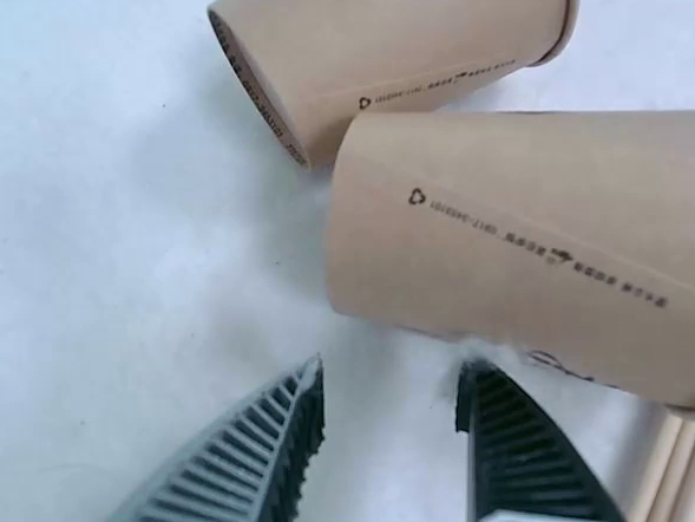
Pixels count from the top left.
i need the depth for point (423, 415)
[a] 30 mm
[b] 66 mm
[c] 145 mm
-> c
i need the depth for point (646, 431)
[a] 57 mm
[b] 141 mm
[c] 90 mm
[d] 36 mm
-> b
i need the depth for point (5, 41)
[a] 173 mm
[b] 88 mm
-> a
i need the depth for point (276, 438)
[a] 104 mm
[b] 168 mm
-> a
i need the depth for point (41, 138)
[a] 44 mm
[b] 85 mm
[c] 164 mm
[d] 23 mm
-> c
i need the depth for point (150, 361)
[a] 147 mm
[b] 269 mm
[c] 495 mm
-> a
Please report the distance between the lens and point (329, 374).
[a] 678 mm
[b] 316 mm
[c] 147 mm
-> c
